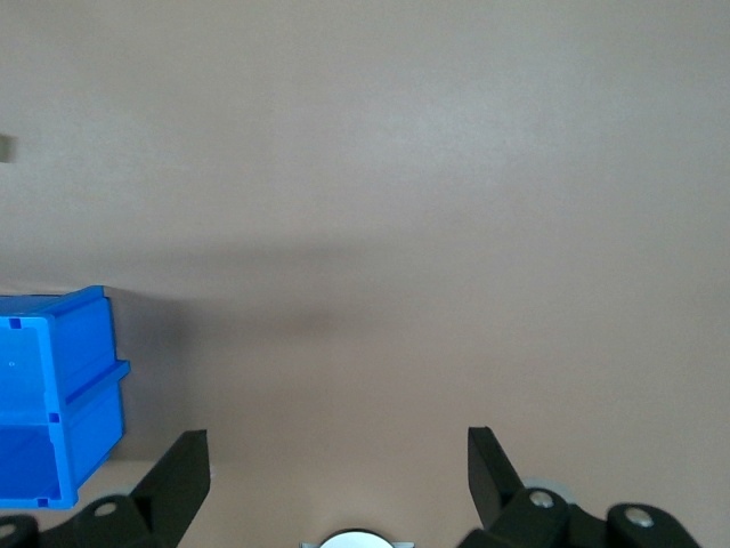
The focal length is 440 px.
Question: Need to know if the point at 613,466 is further from the camera than the point at 615,121.
Answer: Yes

Question: If I drew a straight line from the point at 615,121 to the point at 405,82, how long would it be? I need it in centimetres. Leave out the unit.
Answer: 27.6

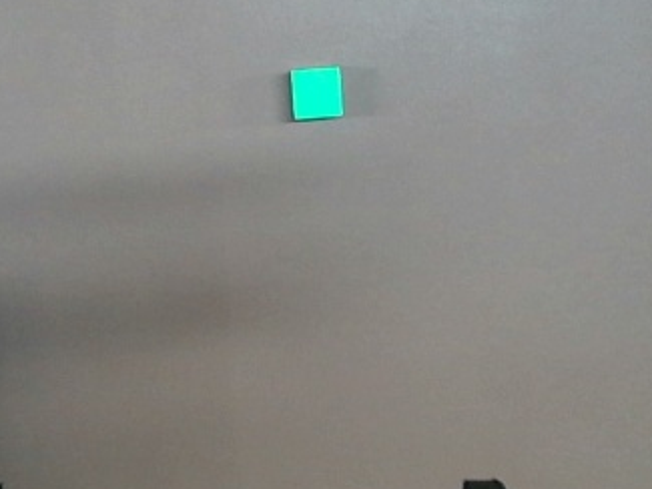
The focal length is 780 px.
Question: If I drew a straight line from the point at 506,249 to the point at 173,15, how long would it be? I need it in centimetres. Leave out the unit.
Answer: 31.1

